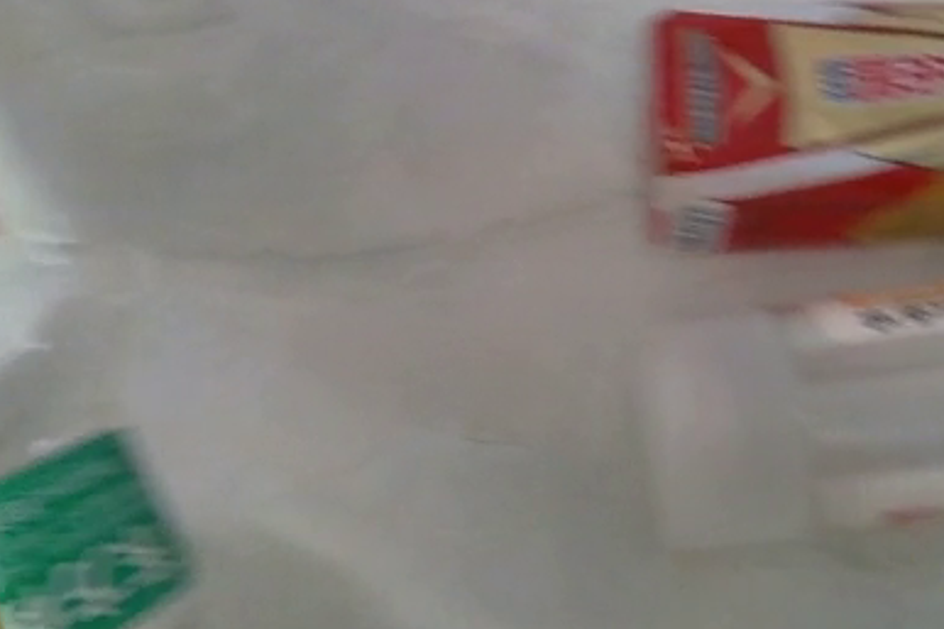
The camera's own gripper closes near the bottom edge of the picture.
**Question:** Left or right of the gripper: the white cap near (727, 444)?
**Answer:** right

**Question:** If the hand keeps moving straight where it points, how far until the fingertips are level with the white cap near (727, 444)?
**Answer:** roughly 11.5 centimeters

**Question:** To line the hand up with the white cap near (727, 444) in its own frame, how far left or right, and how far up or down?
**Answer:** right 6.0 centimeters, down 6.5 centimeters

